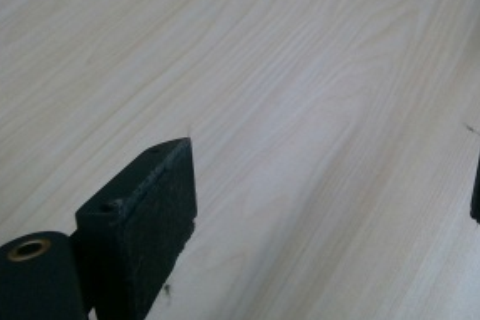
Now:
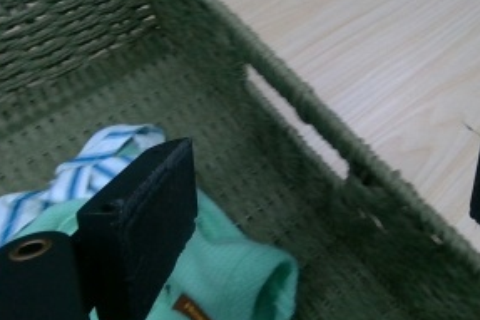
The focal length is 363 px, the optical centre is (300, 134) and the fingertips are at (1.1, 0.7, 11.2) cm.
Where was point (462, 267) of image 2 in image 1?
out of view
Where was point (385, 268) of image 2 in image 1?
out of view
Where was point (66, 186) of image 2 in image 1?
out of view
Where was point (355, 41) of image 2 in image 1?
[149, 114]
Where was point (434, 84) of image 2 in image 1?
[248, 156]
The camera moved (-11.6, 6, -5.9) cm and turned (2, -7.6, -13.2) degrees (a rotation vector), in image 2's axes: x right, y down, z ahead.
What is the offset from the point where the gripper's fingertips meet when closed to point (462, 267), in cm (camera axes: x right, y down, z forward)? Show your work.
Match in image 1: out of view, so can't triangulate
Estimated depth ≈ 12.2 cm
Right of the camera = (x − centre x) × depth ÷ focal length = (462 − 300) × 12.2 ÷ 363 = 5.4 cm
Down from the camera = (y − centre y) × depth ÷ focal length = (267 − 134) × 12.2 ÷ 363 = 4.5 cm
From the fingertips = (right, down, depth) − fingertips = (5.4, 4.5, 12.2) − (1.1, 0.7, 11.2) = (4.3, 3.8, 1.0) cm
Between the fingers? no
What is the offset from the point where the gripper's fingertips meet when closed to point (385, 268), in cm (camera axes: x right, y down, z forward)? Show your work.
Match in image 1: out of view, so can't triangulate
Estimated depth ≈ 19.4 cm
Right of the camera = (x − centre x) × depth ÷ focal length = (385 − 300) × 19.4 ÷ 363 = 4.5 cm
Down from the camera = (y − centre y) × depth ÷ focal length = (268 − 134) × 19.4 ÷ 363 = 7.2 cm
From the fingertips = (right, down, depth) − fingertips = (4.5, 7.2, 19.4) − (1.1, 0.7, 11.2) = (3.4, 6.5, 8.2) cm
Between the fingers? no
